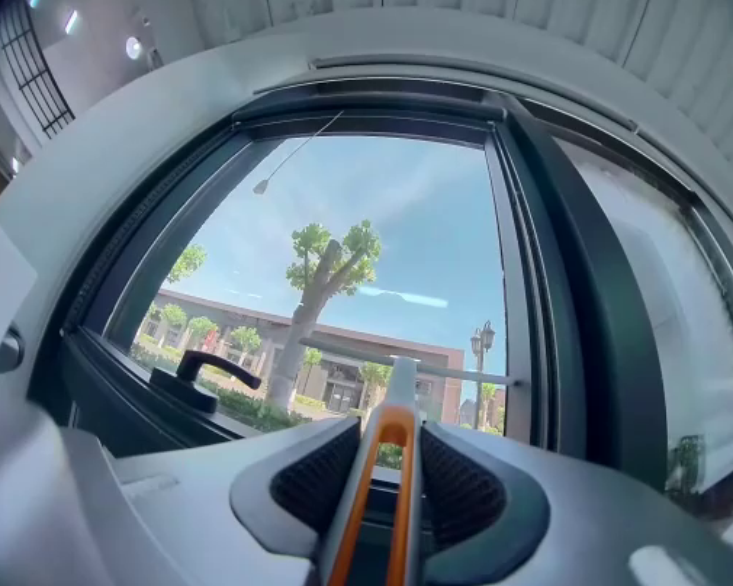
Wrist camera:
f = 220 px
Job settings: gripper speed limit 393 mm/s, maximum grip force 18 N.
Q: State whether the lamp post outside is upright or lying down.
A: Upright
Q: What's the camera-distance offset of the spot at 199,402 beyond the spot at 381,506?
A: ~82 mm
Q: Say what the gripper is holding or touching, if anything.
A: The gripper does not appear to be holding any object, though it is hard to tell whether its tip touches the thin bar in front of it.
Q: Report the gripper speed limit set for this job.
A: The gripper speed limit is 393 mm/s.
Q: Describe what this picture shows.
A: A wide-angle view from a gripper with grey and orange parts faces a dark-framed window with a black handle, with trees, a low building and a lamp post outside under a blue sky.
